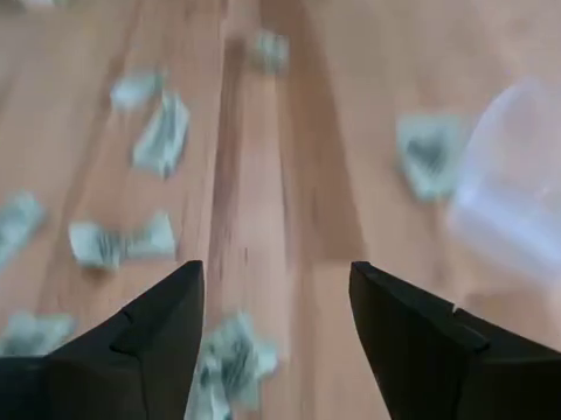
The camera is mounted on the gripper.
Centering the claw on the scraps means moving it 7 centimeters left and 1 centimeter up.
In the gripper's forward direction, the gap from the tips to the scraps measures 18 centimeters.
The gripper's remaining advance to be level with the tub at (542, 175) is 12 centimeters.
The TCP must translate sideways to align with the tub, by 16 centimeters right.
